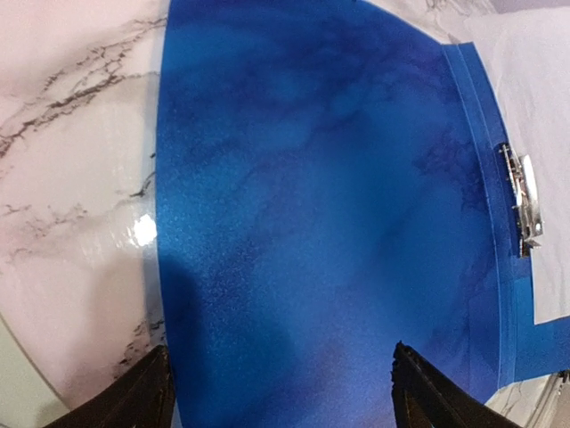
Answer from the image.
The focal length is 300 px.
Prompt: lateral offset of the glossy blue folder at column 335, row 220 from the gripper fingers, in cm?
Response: The lateral offset of the glossy blue folder at column 335, row 220 from the gripper fingertips is 2.4 cm to the right.

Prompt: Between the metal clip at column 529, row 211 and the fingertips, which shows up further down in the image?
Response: In the image, the fingertips appear further down.

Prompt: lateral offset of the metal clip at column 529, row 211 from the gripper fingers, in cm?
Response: The lateral offset of the metal clip at column 529, row 211 from the gripper fingertips is 21.1 cm to the right.

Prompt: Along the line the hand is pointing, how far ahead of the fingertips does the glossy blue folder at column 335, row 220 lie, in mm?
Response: To be level with the glossy blue folder at column 335, row 220, the gripper must still advance 61 mm.

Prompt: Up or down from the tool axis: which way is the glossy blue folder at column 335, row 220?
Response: To aim directly at the glossy blue folder at column 335, row 220, the end effector must shift, in its own frame, up.

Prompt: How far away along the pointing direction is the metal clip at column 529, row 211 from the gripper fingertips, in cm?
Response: Along the gripper's pointing direction, the metal clip at column 529, row 211 lies ahead of the fingertips by 12.1 cm.

